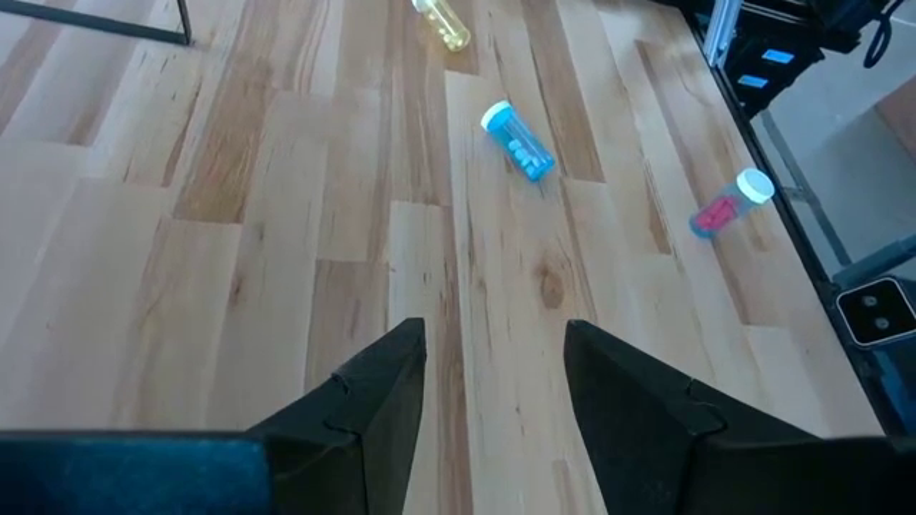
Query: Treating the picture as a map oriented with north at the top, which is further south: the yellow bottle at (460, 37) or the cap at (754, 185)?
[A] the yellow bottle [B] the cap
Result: B
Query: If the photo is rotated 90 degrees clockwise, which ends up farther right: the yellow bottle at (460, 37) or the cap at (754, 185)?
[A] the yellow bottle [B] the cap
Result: A
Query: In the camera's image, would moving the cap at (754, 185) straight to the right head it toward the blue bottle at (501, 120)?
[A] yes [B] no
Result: B
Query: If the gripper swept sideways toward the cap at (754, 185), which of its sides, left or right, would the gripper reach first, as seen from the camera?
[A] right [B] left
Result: B
